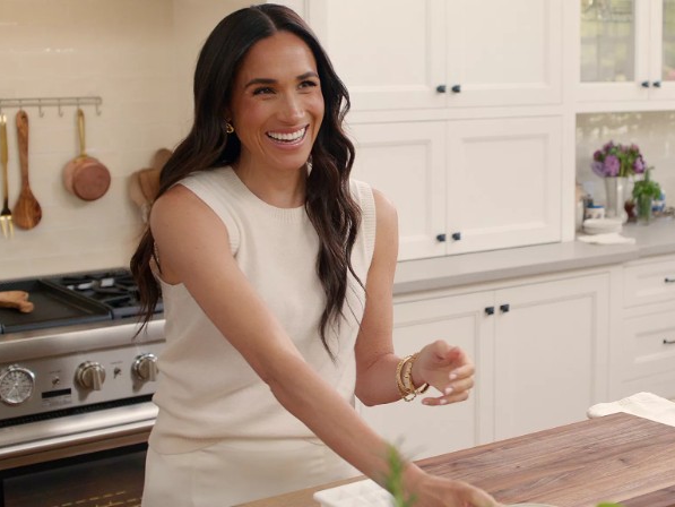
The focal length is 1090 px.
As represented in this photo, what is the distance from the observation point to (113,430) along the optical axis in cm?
277

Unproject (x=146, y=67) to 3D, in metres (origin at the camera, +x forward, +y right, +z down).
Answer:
(3.55, -0.62, -0.60)

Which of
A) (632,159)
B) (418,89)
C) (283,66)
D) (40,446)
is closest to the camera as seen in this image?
(283,66)

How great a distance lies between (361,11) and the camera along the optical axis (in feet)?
10.8

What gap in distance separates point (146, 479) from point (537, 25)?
92.2 inches

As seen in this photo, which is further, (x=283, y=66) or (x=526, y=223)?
(x=526, y=223)

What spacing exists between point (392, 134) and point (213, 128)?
1.53 m

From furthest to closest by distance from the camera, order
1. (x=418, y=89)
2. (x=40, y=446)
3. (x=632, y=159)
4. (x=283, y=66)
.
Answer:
(x=632, y=159) > (x=418, y=89) > (x=40, y=446) > (x=283, y=66)

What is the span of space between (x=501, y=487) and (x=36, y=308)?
68.9 inches

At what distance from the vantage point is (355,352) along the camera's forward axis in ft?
7.07

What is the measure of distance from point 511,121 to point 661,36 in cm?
93

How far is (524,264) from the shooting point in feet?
11.5

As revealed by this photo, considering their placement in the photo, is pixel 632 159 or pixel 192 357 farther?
pixel 632 159

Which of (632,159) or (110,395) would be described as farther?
(632,159)

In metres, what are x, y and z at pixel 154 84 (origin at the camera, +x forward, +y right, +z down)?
(3.57, -0.60, -0.55)

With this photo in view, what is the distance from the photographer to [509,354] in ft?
11.6

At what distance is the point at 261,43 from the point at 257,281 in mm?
415

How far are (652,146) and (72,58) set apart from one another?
2.65 meters

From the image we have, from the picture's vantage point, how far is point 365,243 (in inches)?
82.0

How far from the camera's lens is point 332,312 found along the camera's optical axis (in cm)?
199

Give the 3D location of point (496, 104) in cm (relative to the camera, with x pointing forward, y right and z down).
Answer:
(366, 53, -50)

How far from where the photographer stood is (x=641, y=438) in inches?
73.3

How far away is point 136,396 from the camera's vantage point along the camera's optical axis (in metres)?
2.85
